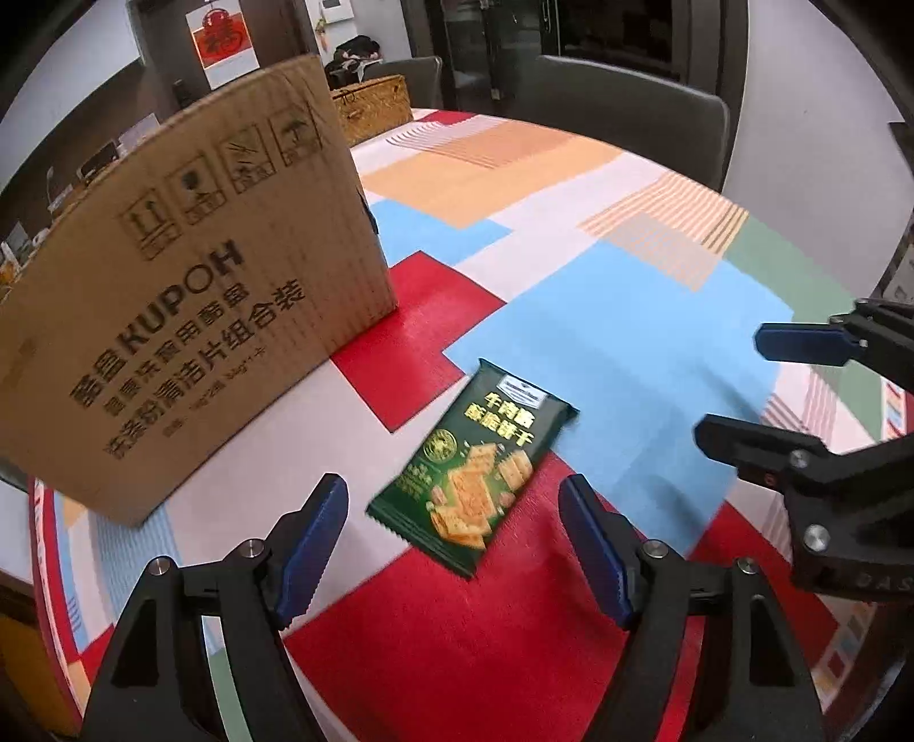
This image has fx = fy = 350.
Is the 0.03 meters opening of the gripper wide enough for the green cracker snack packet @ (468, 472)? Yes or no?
no
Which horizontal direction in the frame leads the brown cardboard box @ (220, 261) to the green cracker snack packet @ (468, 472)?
right
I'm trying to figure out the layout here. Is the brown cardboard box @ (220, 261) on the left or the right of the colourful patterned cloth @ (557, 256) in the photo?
left
